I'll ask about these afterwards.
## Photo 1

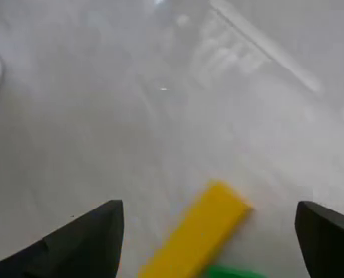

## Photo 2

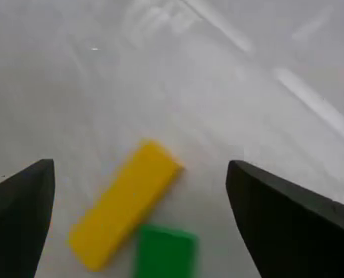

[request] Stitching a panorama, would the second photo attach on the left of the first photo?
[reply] no
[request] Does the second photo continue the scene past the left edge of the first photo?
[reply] no
